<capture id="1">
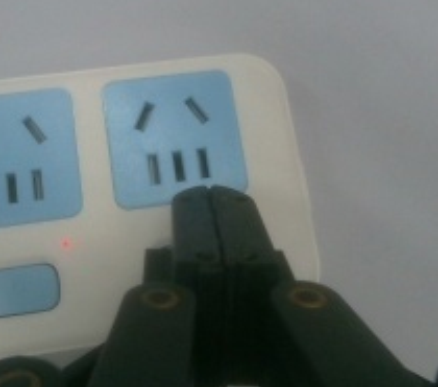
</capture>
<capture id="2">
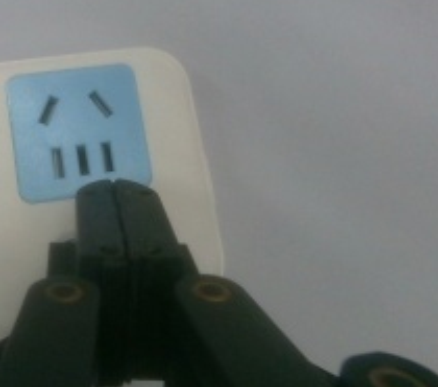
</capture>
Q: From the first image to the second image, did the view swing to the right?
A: yes
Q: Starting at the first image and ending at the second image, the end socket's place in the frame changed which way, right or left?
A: left
